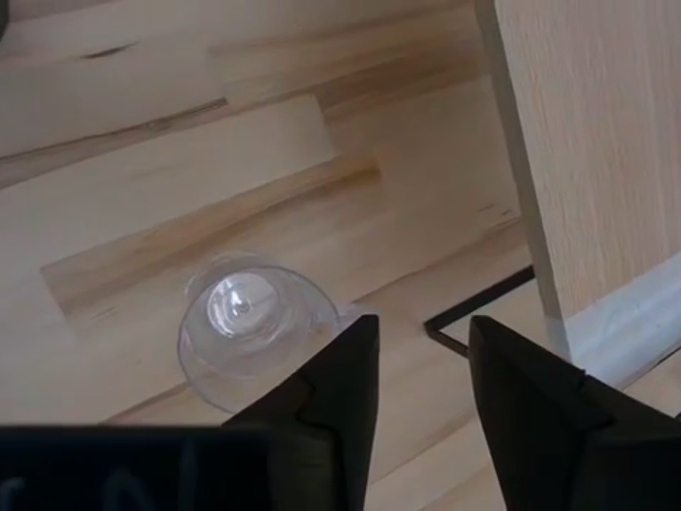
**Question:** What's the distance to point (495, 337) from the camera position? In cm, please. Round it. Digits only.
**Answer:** 9

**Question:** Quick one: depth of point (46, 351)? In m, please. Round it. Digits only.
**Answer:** 0.26

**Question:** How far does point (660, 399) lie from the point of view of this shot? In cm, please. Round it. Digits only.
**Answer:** 45

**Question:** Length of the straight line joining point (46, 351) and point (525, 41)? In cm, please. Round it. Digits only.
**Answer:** 28

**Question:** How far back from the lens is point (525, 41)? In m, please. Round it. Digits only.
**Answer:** 0.16

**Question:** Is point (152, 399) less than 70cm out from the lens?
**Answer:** yes

